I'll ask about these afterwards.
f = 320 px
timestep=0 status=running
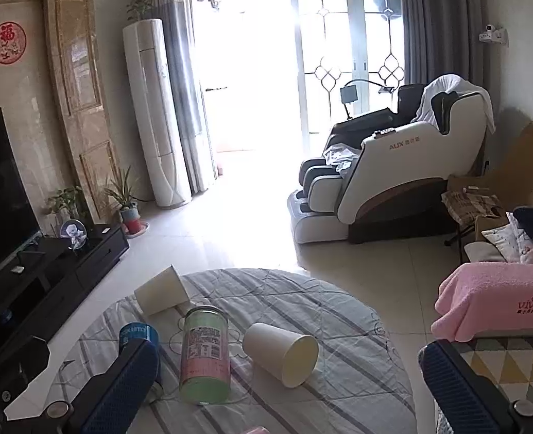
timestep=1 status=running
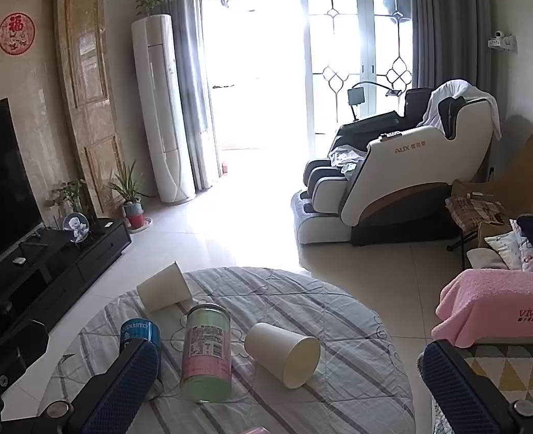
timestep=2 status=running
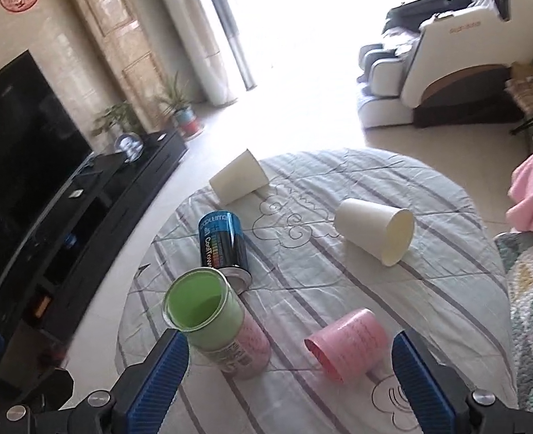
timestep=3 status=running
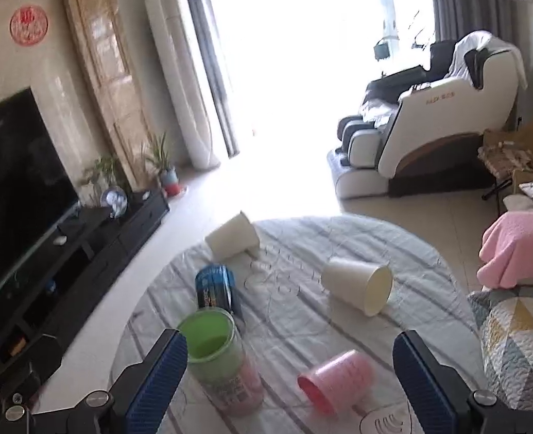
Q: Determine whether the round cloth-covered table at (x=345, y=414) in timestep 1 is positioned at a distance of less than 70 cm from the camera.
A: Yes.
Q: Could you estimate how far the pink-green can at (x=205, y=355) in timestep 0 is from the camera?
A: 37 cm.
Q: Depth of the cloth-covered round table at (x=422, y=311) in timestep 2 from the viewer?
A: 32 cm.
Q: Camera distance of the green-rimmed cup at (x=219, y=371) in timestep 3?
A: 28 cm.
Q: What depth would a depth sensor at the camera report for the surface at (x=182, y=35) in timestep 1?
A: 247 cm.
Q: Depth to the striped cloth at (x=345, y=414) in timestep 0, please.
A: 33 cm.
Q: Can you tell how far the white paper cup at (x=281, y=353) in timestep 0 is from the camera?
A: 36 cm.
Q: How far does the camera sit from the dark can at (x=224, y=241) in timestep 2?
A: 42 cm.
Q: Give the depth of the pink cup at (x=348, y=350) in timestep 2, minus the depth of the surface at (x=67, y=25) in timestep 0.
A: -142 cm.
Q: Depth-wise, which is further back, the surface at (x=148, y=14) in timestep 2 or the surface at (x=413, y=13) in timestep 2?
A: The surface at (x=148, y=14) in timestep 2.
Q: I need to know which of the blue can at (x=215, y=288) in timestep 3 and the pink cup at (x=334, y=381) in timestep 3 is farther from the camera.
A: The blue can.
